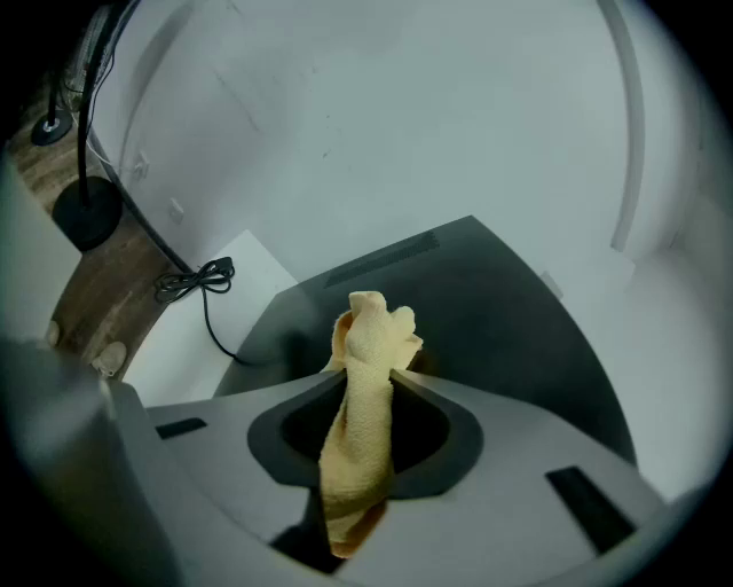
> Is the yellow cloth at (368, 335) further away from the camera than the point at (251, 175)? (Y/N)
N
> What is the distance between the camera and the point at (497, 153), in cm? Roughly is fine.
about 32 centimeters
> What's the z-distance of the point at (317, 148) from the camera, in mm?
about 358 millimeters
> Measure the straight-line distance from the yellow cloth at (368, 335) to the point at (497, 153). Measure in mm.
about 558 millimeters
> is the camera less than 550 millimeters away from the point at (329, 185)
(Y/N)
Y
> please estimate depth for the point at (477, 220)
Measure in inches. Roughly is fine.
about 9 inches
